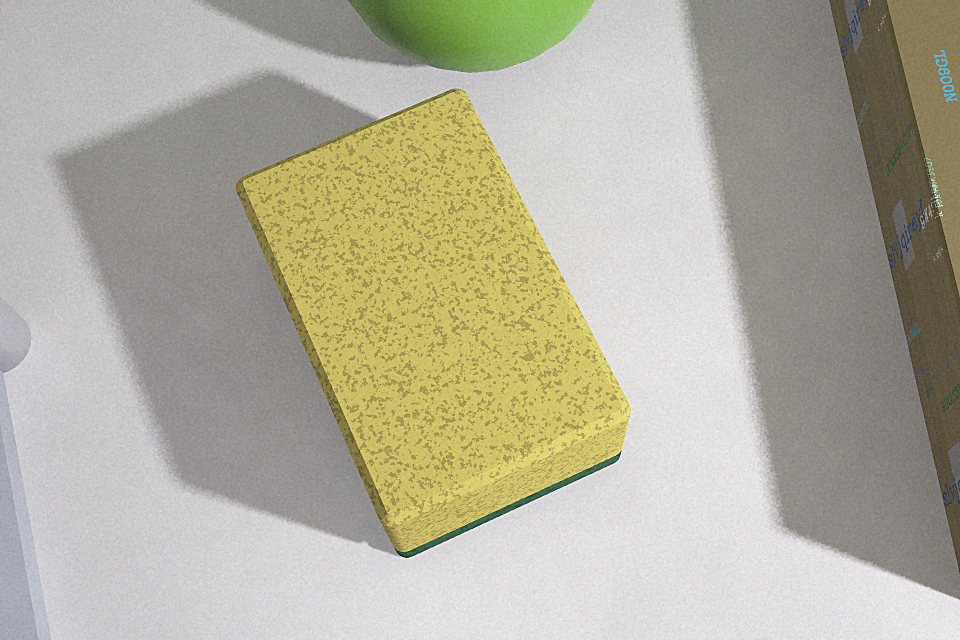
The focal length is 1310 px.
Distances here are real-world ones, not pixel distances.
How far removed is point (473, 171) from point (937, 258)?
100 millimetres

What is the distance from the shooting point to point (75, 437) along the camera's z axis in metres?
0.30

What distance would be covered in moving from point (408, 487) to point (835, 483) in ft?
0.33

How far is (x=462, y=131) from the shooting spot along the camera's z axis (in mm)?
287

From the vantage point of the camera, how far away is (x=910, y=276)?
29.7 centimetres

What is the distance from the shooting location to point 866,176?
1.051ft

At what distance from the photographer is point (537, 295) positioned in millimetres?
273

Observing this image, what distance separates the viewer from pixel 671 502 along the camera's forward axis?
0.965 feet

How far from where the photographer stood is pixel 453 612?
0.29 meters

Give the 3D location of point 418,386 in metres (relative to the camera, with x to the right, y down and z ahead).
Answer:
(-0.013, 0.014, 0.267)

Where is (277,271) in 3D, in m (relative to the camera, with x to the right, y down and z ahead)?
(-0.043, -0.010, 0.278)

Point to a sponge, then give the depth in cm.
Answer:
(435, 321), 27.2 cm

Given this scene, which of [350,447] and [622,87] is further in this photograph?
[622,87]

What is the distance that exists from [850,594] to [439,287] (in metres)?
0.11

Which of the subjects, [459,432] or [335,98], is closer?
[459,432]

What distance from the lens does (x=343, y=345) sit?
0.27m

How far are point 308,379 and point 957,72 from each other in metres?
0.16

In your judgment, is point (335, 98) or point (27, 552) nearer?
point (27, 552)
